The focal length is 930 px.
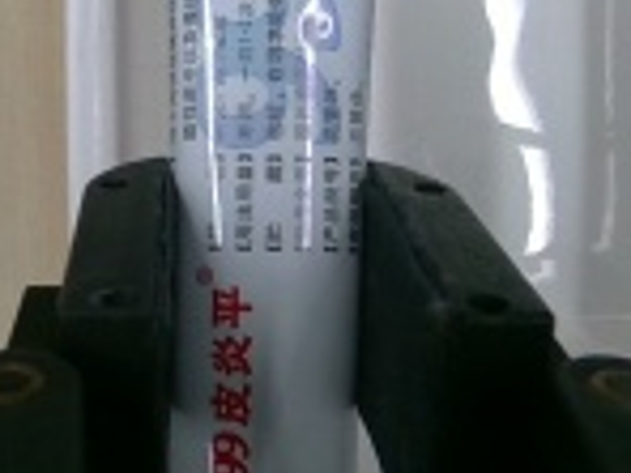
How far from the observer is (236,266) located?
0.089m

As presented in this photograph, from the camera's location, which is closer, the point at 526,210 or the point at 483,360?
the point at 483,360

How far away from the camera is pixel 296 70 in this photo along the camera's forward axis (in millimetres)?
86

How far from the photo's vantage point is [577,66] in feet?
0.901

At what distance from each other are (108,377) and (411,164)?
20.5 cm

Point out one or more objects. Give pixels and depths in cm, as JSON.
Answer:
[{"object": "ointment tube", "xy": [262, 40], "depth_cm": 8.5}]

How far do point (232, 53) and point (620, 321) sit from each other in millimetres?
225

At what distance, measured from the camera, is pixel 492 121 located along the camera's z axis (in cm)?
27.3

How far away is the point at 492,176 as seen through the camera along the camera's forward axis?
0.275 m

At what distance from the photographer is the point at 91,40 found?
252 millimetres

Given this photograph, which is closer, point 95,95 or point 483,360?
point 483,360

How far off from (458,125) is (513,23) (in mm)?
33

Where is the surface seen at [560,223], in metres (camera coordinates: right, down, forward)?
(0.069, -0.004, 0.279)

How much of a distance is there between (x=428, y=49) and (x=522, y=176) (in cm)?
4.5

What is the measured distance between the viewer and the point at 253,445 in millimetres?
90

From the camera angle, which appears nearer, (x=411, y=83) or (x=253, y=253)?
(x=253, y=253)

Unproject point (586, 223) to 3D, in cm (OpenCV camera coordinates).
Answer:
(7.6, -0.4, 28.1)

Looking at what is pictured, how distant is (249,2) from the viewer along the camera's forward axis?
0.279ft
